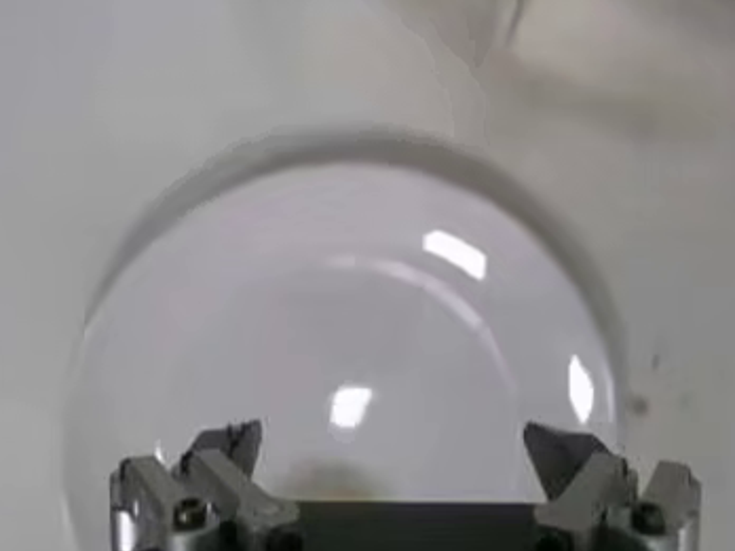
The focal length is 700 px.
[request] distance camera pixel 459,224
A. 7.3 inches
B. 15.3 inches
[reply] B
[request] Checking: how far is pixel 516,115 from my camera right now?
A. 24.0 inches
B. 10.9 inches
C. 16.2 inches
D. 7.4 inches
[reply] C
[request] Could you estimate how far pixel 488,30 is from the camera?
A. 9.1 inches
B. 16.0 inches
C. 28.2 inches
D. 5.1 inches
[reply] B
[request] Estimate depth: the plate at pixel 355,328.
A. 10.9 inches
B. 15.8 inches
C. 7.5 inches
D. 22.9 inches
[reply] B
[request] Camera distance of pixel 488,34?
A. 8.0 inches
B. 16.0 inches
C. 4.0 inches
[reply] B
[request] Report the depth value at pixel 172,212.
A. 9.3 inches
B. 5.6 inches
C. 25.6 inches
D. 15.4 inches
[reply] D
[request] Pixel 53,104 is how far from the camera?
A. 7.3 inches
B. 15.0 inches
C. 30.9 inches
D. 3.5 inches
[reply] B
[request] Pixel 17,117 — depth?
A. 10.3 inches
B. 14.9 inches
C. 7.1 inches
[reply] B
